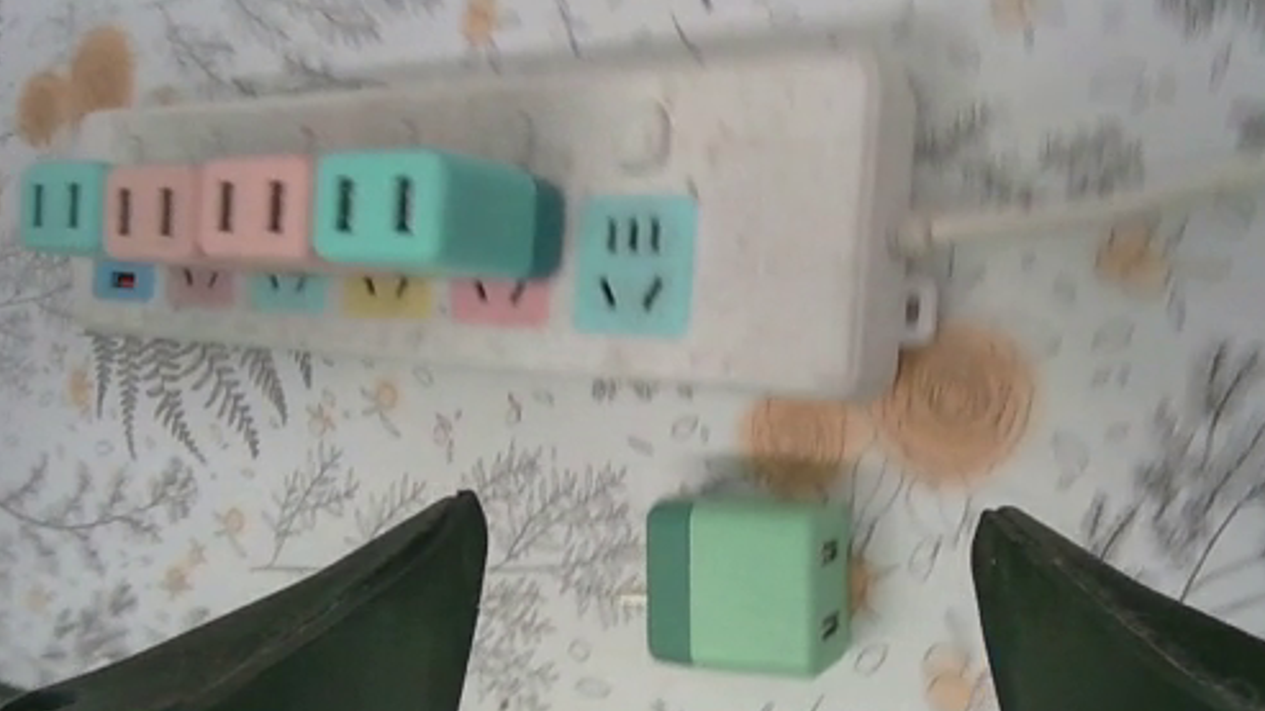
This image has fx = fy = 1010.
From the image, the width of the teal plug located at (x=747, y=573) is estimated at 5 cm.
